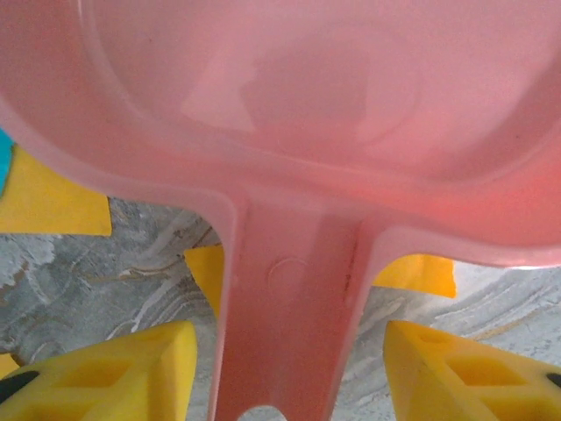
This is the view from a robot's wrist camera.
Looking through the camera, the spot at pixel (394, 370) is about 3.3 inches away.
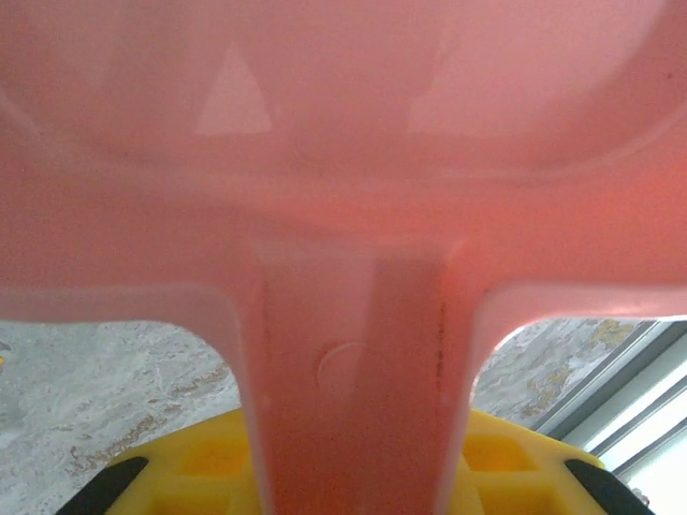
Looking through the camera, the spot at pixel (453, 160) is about 2.6 inches away.
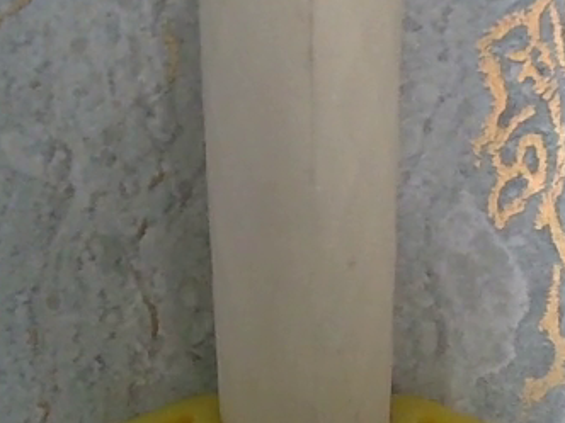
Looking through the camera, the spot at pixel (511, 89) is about 3.3 inches away.
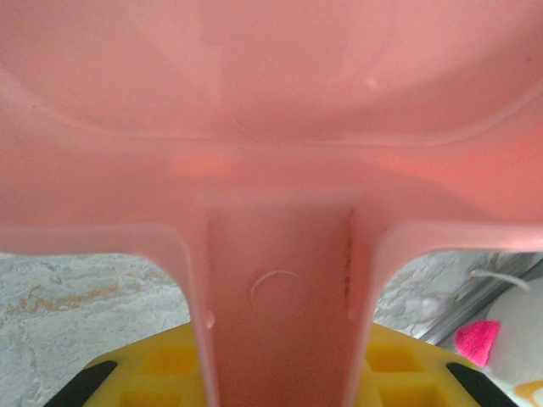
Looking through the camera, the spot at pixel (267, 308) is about 2.2 inches away.
